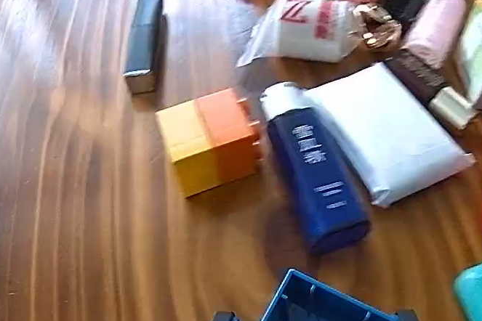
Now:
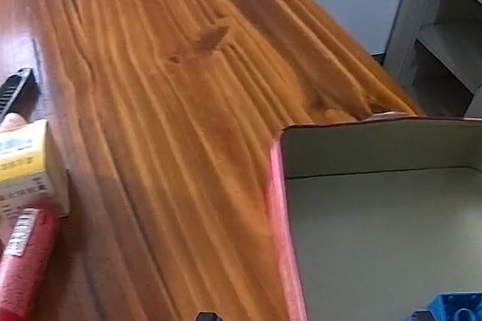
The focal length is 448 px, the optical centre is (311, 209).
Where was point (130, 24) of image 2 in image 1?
out of view
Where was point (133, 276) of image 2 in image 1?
out of view
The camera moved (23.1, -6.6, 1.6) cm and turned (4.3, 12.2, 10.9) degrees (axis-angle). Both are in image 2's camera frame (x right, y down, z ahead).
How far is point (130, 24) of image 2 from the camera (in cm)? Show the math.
In image 1: out of view, so can't triangulate
Depth by eye ≈ 39.2 cm
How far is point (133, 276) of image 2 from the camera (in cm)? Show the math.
In image 1: out of view, so can't triangulate
Depth by eye ≈ 25.3 cm
